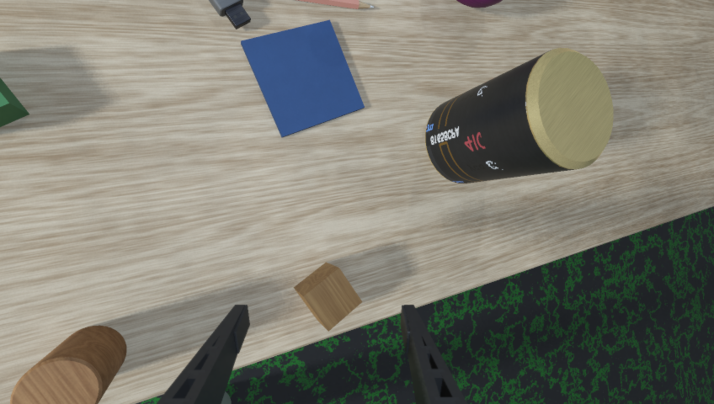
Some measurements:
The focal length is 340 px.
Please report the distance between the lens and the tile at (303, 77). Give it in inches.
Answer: 9.8 inches
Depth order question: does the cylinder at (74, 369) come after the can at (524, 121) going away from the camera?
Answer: Nope
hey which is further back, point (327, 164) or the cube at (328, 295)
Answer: Point (327, 164)
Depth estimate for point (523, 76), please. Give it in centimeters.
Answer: 20.1 centimeters
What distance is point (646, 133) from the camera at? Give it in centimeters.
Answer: 41.5 centimeters
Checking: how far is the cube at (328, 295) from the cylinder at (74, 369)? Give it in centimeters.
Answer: 13.1 centimeters
